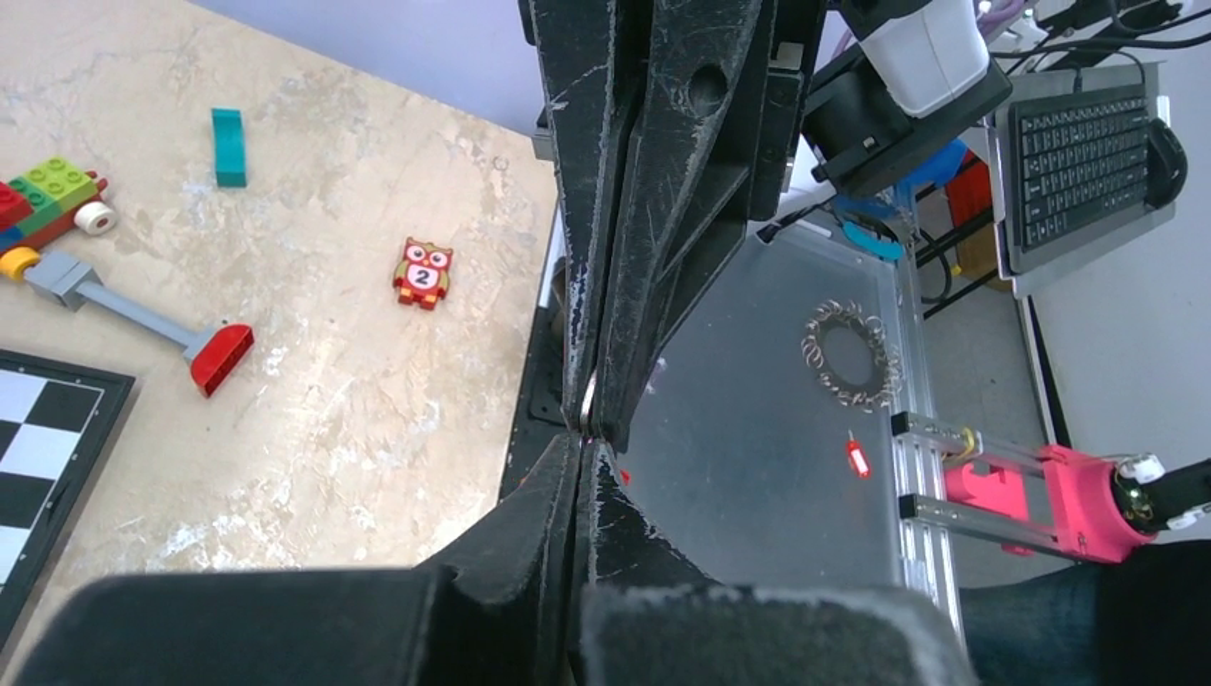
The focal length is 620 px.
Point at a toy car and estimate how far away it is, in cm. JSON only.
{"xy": [52, 203], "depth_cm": 48.9}
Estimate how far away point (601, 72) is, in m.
0.127
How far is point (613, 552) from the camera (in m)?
0.081
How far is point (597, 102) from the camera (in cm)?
12.9
